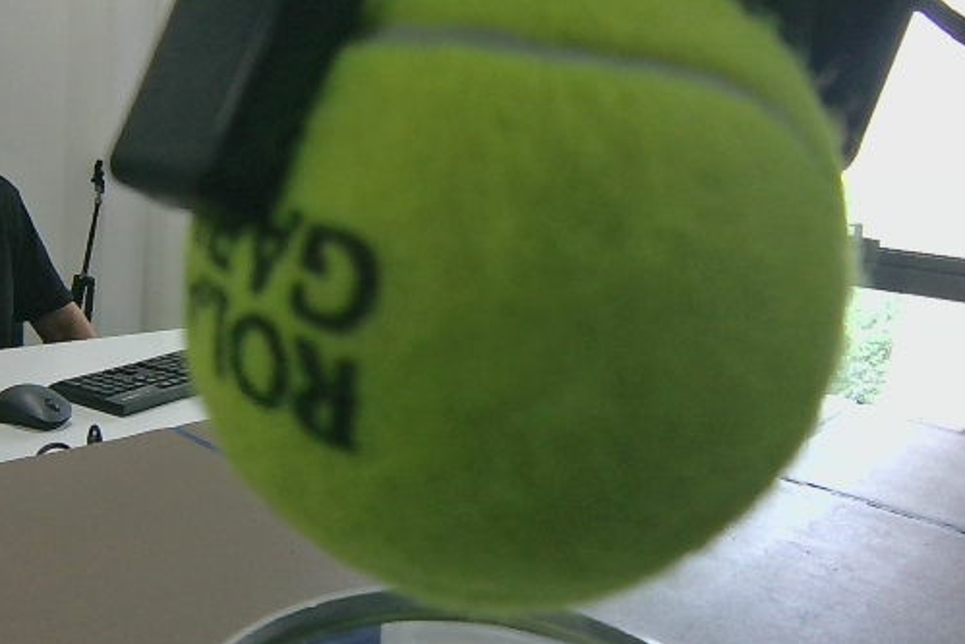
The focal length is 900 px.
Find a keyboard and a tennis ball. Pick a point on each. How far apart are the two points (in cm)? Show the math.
Keyboard: pixel (140, 385), depth: about 124.3 cm
Tennis ball: pixel (519, 343), depth: about 10.3 cm
Offset across the image: about 38.7 cm
Depth offset = 124.3 - 10.3 = 114.0 cm
Total distance = sqrt(offset across the image^2 + depth offset^2) = sqrt(38.7^2 + 114.0^2) = 120.4 cm
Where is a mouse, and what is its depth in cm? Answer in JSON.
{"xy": [24, 405], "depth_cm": 110.4}
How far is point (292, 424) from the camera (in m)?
0.11
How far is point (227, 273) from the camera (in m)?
0.11
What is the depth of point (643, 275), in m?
0.10
